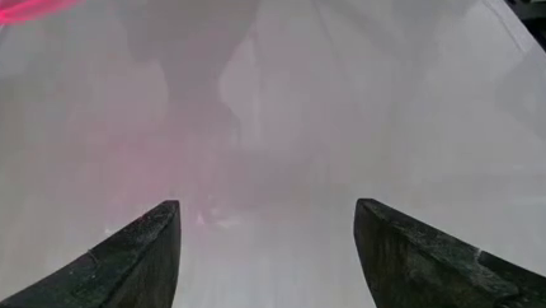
Taking depth into account, what's the distance between the surface at (x=65, y=36) and the surface at (x=382, y=46)? Answer: 325 mm
Range to the surface at (x=59, y=60)? Answer: 392 mm
Say which is nearer to the lens: the surface at (x=112, y=278) or the surface at (x=201, y=10). Answer: the surface at (x=112, y=278)
how much farther is the surface at (x=65, y=36) compared to the surface at (x=69, y=241) Answer: 148 mm
Between the surface at (x=59, y=60) and the surface at (x=69, y=241), what's the distance? Answer: 210 mm
What distance separates the surface at (x=511, y=54) from the surface at (x=112, y=278)? Answer: 403 mm
Is distance camera to the surface at (x=382, y=46) smaller than 200 mm? Yes or no? Answer: no
Find the depth of the surface at (x=511, y=54). Answer: 376 mm
